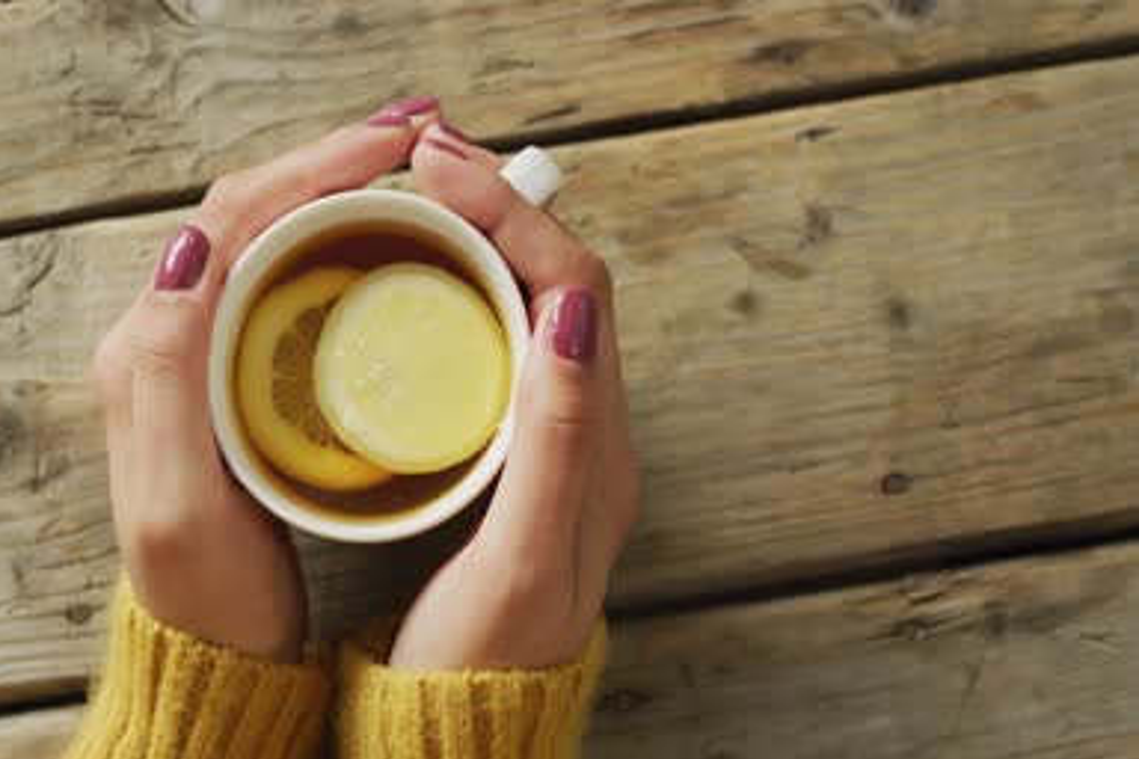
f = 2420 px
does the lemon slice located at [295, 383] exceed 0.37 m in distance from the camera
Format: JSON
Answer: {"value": true}
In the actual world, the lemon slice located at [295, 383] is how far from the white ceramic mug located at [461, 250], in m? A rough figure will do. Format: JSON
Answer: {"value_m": 0.06}
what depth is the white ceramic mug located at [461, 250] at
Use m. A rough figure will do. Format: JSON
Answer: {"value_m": 0.66}
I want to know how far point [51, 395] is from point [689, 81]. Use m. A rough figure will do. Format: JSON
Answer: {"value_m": 0.22}
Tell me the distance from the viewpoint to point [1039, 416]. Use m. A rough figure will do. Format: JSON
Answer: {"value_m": 0.74}
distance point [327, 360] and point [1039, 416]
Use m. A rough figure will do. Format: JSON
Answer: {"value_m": 0.23}
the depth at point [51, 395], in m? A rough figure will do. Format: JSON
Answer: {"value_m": 0.74}
